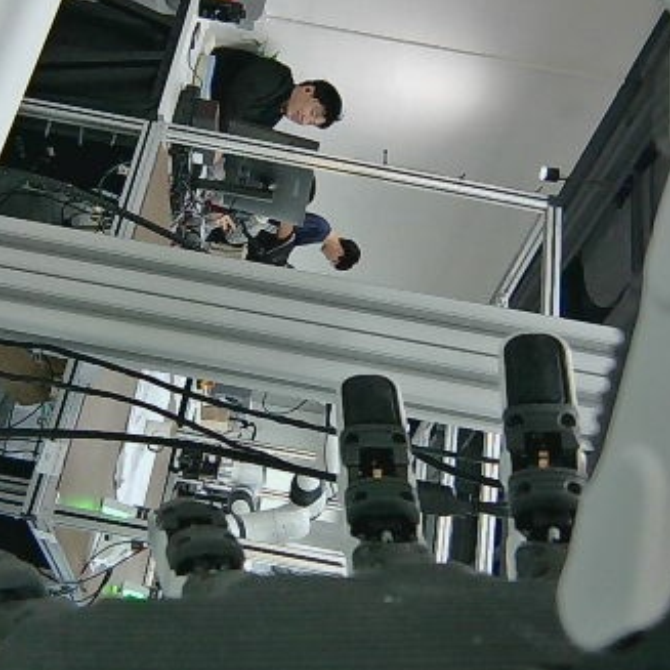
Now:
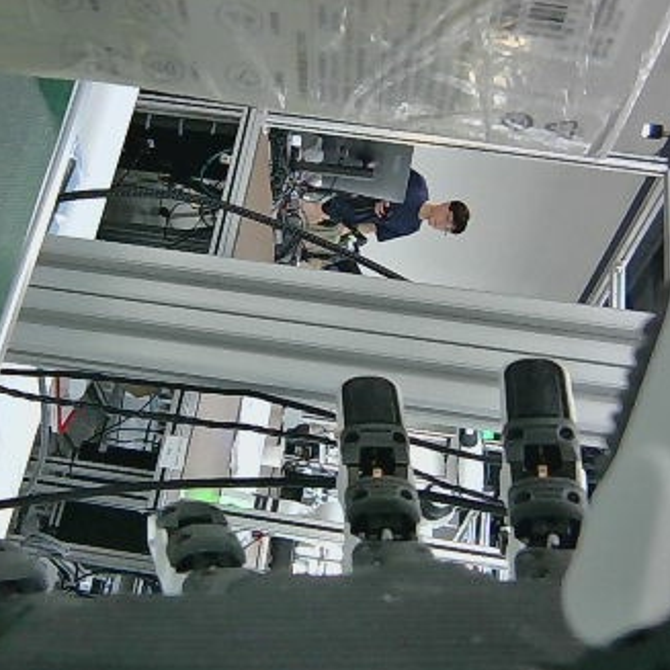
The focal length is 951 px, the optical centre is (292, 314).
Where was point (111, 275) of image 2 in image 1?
out of view
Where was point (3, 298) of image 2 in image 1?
out of view
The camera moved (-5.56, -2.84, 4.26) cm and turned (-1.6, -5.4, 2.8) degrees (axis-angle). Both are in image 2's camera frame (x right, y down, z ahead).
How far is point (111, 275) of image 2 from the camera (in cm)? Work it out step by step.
Match in image 1: out of view, so can't triangulate
Depth by eye ≈ 45.7 cm
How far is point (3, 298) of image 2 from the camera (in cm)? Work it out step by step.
Match in image 1: out of view, so can't triangulate
Depth by eye ≈ 29.2 cm
